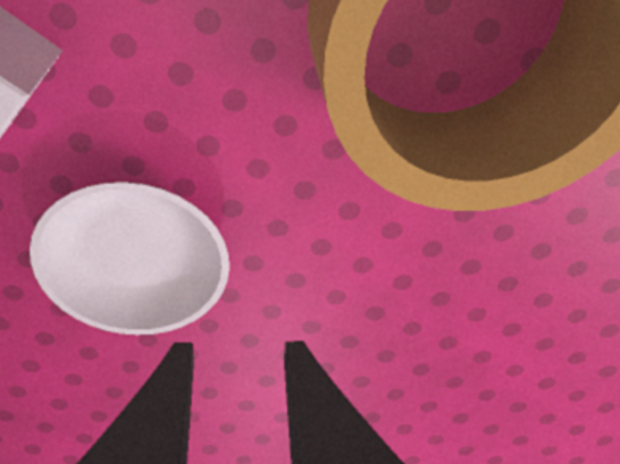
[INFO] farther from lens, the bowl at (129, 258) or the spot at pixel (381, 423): the spot at pixel (381, 423)
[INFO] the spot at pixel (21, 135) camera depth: 210 mm
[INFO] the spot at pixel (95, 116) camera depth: 208 mm
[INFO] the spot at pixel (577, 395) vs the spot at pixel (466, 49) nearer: the spot at pixel (466, 49)
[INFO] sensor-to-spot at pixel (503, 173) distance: 186 mm
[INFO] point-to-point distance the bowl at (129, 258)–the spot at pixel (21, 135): 67 mm
